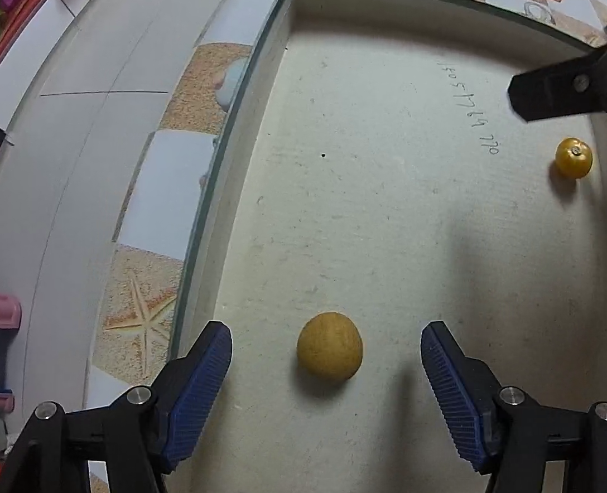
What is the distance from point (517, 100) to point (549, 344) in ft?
0.372

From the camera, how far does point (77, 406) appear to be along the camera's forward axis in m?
0.707

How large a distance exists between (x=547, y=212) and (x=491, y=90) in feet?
0.251

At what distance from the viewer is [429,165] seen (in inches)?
6.04

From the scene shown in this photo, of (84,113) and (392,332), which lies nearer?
(392,332)

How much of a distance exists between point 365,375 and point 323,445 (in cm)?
3.7

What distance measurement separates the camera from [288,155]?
6.38 inches

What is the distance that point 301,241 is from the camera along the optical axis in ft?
0.497

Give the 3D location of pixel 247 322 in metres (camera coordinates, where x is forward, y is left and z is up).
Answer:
(0.147, 0.024, -0.033)

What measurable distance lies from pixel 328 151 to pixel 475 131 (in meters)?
0.078

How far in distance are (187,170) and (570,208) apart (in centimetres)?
20.3

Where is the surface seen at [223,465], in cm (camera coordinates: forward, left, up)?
(13.4, 3.8, -10.1)

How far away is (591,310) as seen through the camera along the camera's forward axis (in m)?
0.131

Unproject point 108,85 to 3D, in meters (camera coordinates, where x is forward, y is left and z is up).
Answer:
(0.911, 0.651, 0.519)

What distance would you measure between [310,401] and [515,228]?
124 millimetres

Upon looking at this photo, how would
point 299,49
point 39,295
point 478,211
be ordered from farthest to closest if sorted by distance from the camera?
point 39,295
point 299,49
point 478,211

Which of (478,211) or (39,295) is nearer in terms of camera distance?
(478,211)

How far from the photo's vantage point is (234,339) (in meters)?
0.146

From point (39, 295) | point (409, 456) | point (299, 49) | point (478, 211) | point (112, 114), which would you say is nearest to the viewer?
point (409, 456)

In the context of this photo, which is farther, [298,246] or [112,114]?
[112,114]

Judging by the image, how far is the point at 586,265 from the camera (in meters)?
0.136

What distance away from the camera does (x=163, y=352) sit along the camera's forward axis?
0.478 ft

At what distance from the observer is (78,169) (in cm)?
85.1
